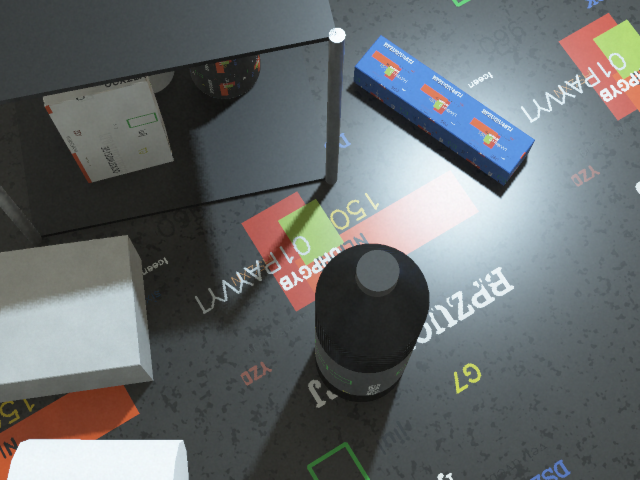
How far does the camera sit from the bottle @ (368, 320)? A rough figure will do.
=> Roughly 31 inches.
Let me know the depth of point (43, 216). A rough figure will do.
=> Around 43 inches.
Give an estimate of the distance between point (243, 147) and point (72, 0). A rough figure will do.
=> Somewhere around 13 inches.
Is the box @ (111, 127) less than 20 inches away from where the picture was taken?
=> no
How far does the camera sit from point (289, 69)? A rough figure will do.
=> Estimated at 45 inches.
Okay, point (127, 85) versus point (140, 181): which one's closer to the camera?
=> Should be point (127, 85).
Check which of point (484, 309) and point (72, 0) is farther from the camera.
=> It would be point (484, 309).
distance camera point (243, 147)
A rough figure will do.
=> Roughly 44 inches from the viewpoint.
